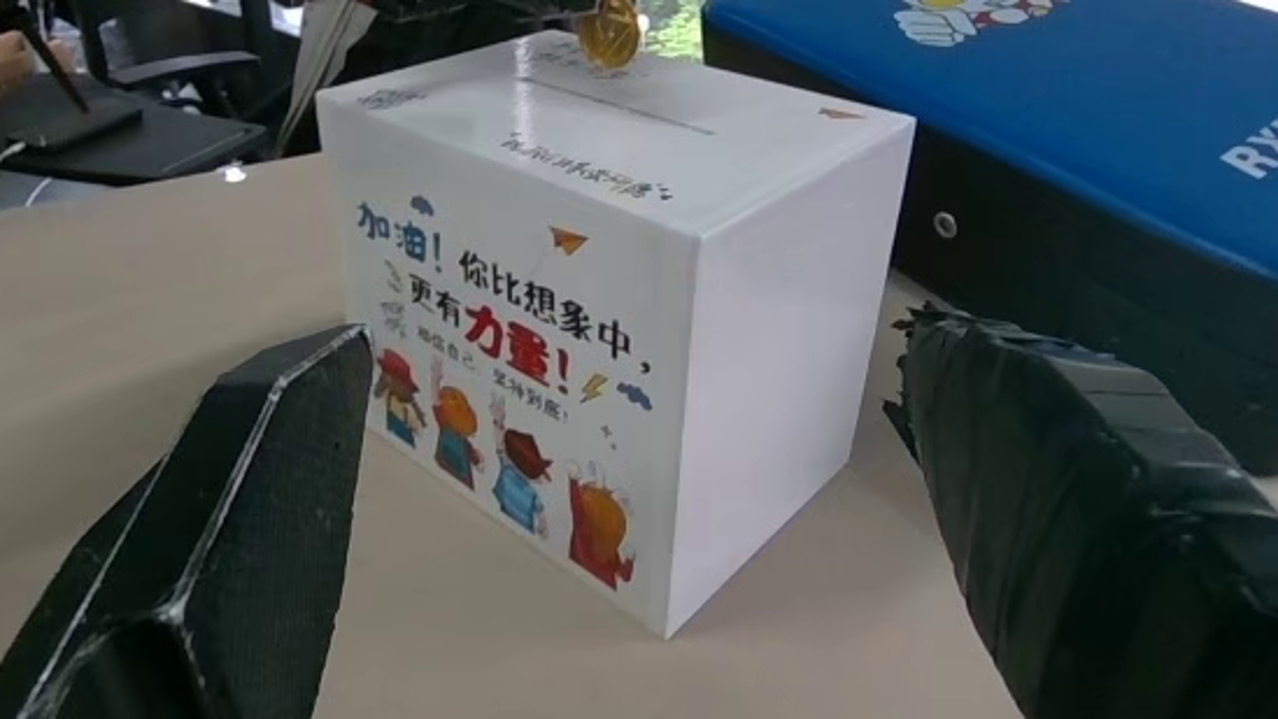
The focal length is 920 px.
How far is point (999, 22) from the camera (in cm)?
42.9
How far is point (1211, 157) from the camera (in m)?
0.344
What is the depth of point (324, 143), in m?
0.329
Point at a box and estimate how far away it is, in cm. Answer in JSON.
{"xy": [608, 301], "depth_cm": 26.1}
